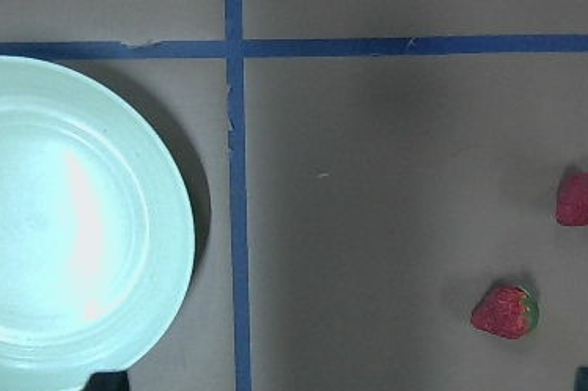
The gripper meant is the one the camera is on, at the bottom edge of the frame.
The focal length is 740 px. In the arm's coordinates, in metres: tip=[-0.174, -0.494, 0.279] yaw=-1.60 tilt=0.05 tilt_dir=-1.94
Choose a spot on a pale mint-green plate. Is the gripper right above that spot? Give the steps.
Pale mint-green plate: pixel (18, 222)
Where the gripper would land: (306, 170)
Offset right in the image ≈ -0.171 m
Offset up in the image ≈ -0.027 m
Image right, in the arm's axes = (cos(yaw), sin(yaw)) = (cos(-1.60), sin(-1.60)) = (-0.029, -1.000)
Image up, in the arm's axes = (-sin(yaw), cos(yaw)) = (1.000, -0.029)
Move = offset right · image right + offset up · image up = -0.171 · (-0.029, -1.000) + (-0.027) · (1.000, -0.029) = (-0.022, 0.172) m
Goal = tip + move = (-0.174, -0.494) + (-0.022, 0.172) = (-0.196, -0.322) m
Length of the move = √((-0.022)² + 0.172²) = 0.173 m
Lined up (within 0.02 m)? 0.173 ≥ 0.02, so no
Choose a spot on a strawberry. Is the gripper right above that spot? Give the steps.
Strawberry: pixel (507, 314)
Where the gripper would land: (306, 170)
Offset right in the image ≈ 0.117 m
Offset up in the image ≈ -0.085 m
Image right, in the arm's axes = (cos(yaw), sin(yaw)) = (cos(-1.60), sin(-1.60)) = (-0.029, -1.000)
Image up, in the arm's axes = (-sin(yaw), cos(yaw)) = (1.000, -0.029)
Move = offset right · image right + offset up · image up = 0.117 · (-0.029, -1.000) + (-0.085) · (1.000, -0.029) = (-0.088, -0.115) m
Goal = tip + move = (-0.174, -0.494) + (-0.088, -0.115) = (-0.262, -0.609) m
Length of the move = √((-0.088)² + (-0.115)²) = 0.145 m
Lined up (within 0.02 m)? 0.145 ≥ 0.02, so no
